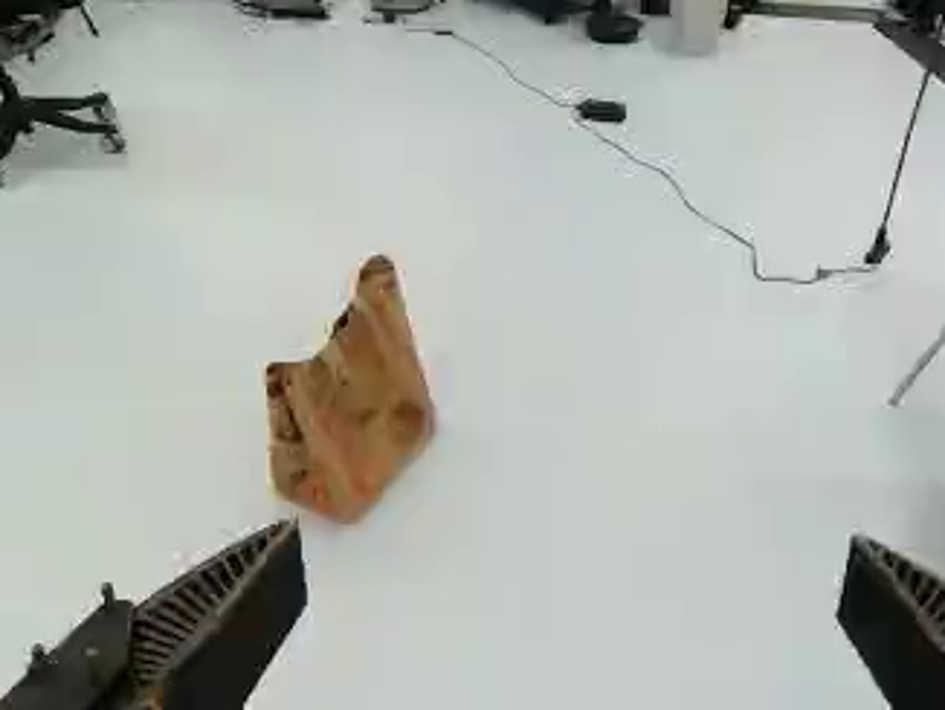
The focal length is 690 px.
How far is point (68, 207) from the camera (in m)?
2.19
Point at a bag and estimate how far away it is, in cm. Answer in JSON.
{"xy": [352, 398], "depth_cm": 122.7}
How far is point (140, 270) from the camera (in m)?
1.92
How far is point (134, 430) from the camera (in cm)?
143.7
